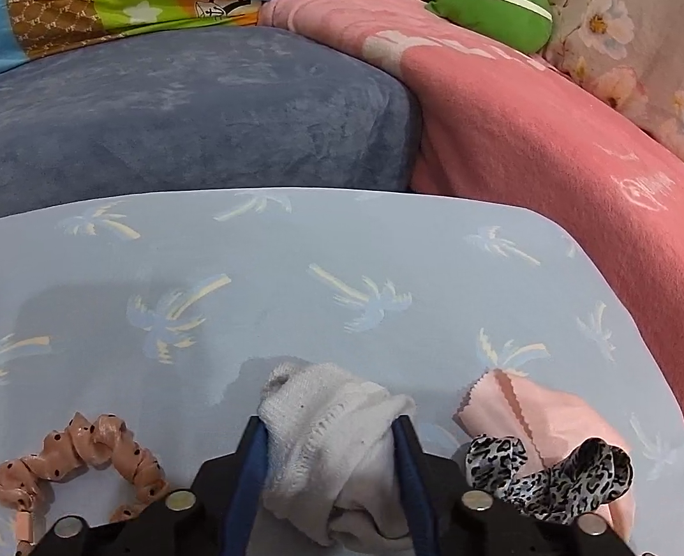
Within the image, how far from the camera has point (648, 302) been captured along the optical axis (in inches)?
11.98

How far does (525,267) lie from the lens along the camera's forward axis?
244 mm

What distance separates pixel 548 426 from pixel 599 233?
0.893ft

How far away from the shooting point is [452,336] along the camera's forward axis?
188mm

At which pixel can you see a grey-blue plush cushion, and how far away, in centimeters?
(170, 113), 33.7 centimeters

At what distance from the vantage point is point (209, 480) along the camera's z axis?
80 mm

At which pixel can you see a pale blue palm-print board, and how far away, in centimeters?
(259,267), 19.2 centimeters

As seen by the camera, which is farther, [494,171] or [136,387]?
[494,171]

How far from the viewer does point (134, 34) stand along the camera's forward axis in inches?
20.49

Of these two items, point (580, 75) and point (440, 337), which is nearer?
point (440, 337)

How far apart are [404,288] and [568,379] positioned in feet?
0.348

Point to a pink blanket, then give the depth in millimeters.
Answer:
(610, 216), 325 millimeters

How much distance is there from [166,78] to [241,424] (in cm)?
43.1

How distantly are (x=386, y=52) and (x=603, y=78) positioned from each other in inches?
27.26

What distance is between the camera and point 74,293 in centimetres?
15.9

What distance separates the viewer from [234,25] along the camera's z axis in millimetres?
638

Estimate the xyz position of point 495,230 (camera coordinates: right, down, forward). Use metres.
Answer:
(0.110, -0.036, 0.266)

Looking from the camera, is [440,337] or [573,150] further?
[573,150]

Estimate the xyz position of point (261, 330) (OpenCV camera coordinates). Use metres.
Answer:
(-0.035, 0.022, 0.167)

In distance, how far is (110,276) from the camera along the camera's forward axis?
169 millimetres
